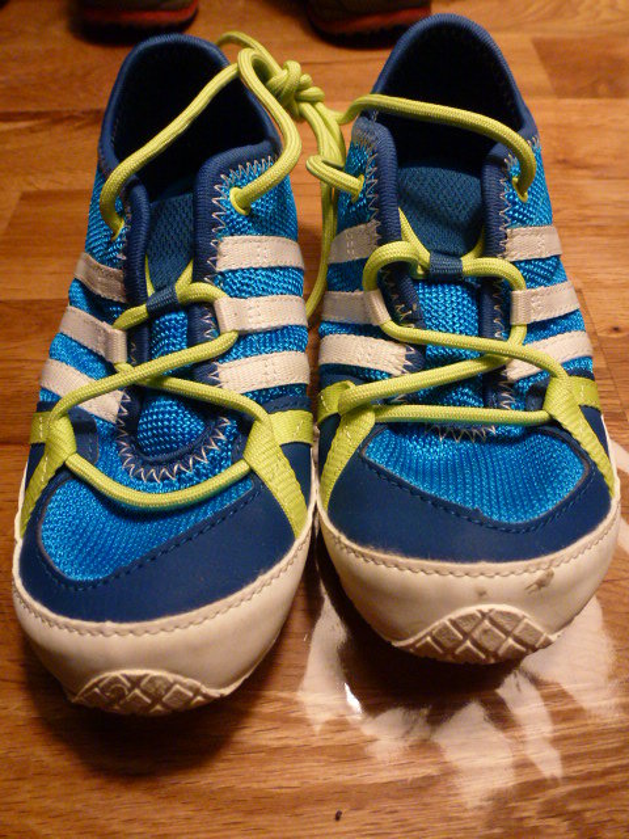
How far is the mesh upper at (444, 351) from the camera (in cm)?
18.7
